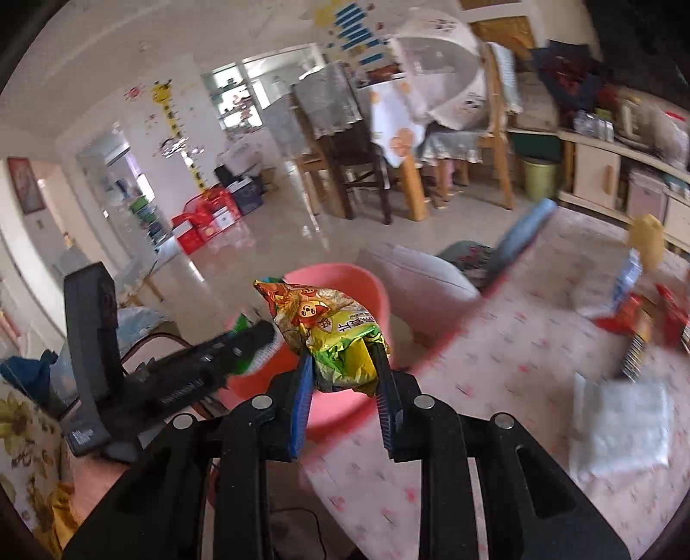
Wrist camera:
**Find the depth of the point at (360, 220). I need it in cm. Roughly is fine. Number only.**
165

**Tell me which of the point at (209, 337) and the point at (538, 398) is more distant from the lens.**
point at (209, 337)

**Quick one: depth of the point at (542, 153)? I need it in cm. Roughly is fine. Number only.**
99

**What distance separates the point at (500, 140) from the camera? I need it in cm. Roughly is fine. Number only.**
100

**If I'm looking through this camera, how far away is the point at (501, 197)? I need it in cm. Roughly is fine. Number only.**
133

